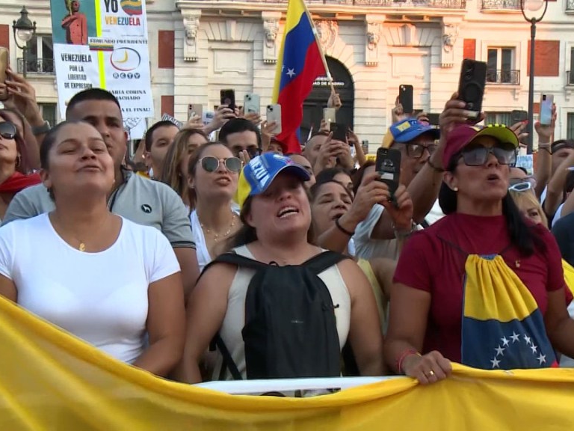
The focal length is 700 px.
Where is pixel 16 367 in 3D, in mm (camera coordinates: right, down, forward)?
(-829, 467, 2176)

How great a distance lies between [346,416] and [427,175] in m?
1.66

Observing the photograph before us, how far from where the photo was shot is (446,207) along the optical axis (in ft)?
10.4

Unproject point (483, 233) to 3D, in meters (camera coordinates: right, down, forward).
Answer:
(0.82, 0.08, 2.92)

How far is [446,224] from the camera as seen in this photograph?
296 cm

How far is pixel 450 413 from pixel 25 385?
4.64 ft

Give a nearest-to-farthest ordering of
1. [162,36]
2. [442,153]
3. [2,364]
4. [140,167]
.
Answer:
[2,364] < [442,153] < [140,167] < [162,36]

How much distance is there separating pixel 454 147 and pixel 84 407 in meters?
1.83

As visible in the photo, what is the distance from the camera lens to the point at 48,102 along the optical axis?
27979 mm

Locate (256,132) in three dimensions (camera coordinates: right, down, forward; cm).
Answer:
(-24, -66, 564)

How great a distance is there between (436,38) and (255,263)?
1079 inches

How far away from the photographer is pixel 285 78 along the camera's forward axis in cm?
750

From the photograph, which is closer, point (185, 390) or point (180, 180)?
point (185, 390)

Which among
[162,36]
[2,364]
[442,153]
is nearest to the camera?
[2,364]

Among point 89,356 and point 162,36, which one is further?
point 162,36

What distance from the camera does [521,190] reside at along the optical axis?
4501 millimetres

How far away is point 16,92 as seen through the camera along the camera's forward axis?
3.98 metres

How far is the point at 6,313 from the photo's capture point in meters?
2.19

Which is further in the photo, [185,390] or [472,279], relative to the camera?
[472,279]

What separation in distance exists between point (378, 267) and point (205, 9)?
84.6 ft

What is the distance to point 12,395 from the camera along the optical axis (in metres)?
2.17

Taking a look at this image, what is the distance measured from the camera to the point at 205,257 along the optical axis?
3.87 meters

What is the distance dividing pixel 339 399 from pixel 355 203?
47.8 inches
